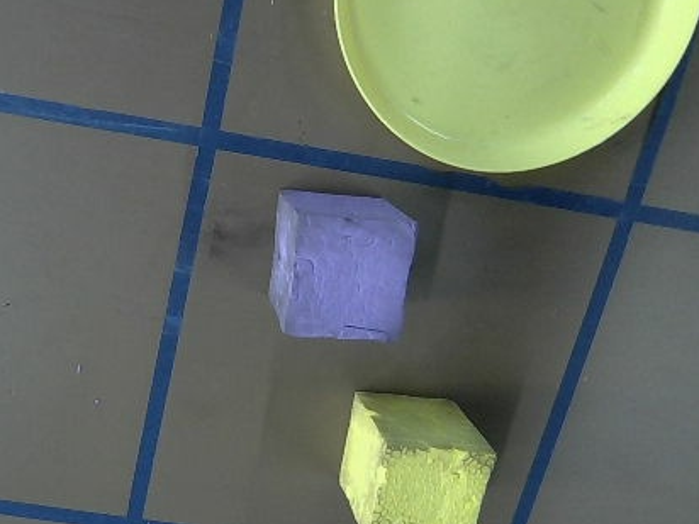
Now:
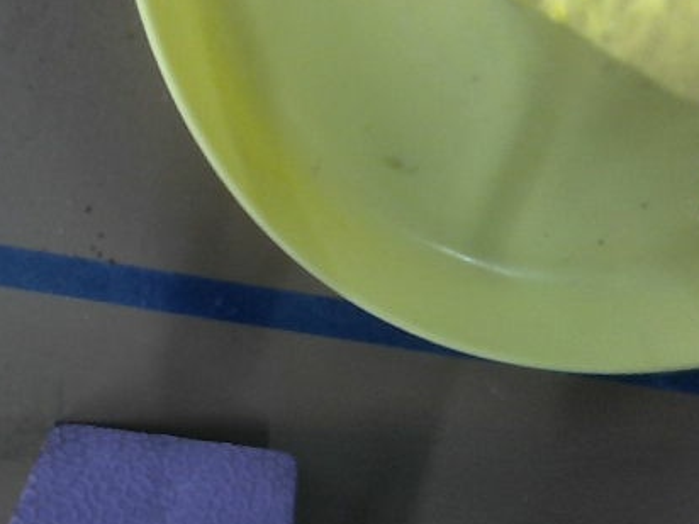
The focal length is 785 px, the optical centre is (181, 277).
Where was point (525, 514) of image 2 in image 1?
[480, 273]
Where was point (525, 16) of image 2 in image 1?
[456, 46]
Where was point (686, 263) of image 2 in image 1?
[524, 135]
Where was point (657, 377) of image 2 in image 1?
[526, 197]
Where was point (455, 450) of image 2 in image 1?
[446, 237]
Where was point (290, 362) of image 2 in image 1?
[376, 192]
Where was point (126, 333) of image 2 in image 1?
[309, 178]
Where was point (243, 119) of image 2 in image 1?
[365, 78]
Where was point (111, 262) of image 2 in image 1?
[306, 145]
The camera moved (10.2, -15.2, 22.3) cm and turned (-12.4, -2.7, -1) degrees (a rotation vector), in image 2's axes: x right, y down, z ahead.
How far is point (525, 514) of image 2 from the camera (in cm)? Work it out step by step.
In image 1: (480, 273)
Lens distortion: small
Without the rotation = (480, 273) rotated by (12.4, 2.7, 1) degrees = (533, 104)
Disparity in y = 104 - 514 = -410 px
Pixels from centre = 104 - 277 = -173 px
Depth = (focal length · move down - pixels from centre · move ahead) / disparity = (785 · (-15.2) - (-173) · 22.3) / (-410) = (-11932 - (-3857.9)) / (-410) = -8074.1 / (-410) = 19.7 cm
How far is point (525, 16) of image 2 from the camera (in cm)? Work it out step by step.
In image 1: (456, 46)
Lens distortion: small
Without the rotation = (456, 46) rotated by (12.4, 2.7, 1) degrees = (533, -155)
Disparity in y = -155 - 16 = -171 px
Pixels from centre = -155 - 277 = -432 px
Depth = (focal length · move down - pixels from centre · move ahead) / disparity = (785 · (-15.2) - (-432) · 22.3) / (-171) = (-11932 - (-9633.6)) / (-171) = -2298.4 / (-171) = 13.4 cm
